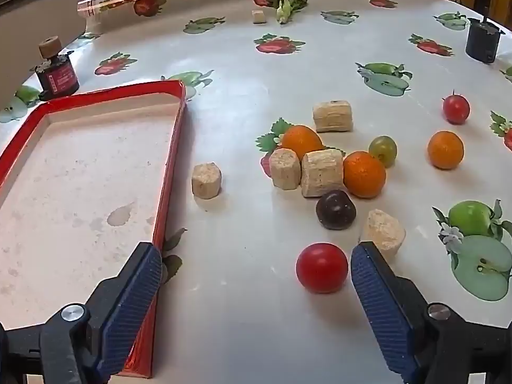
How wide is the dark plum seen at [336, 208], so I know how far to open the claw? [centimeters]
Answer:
2.7
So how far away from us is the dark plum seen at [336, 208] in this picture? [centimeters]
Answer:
21.4
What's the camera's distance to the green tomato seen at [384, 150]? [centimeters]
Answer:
25.7
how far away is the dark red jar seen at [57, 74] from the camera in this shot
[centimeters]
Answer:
39.3
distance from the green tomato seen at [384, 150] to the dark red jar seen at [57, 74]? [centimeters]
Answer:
43.2
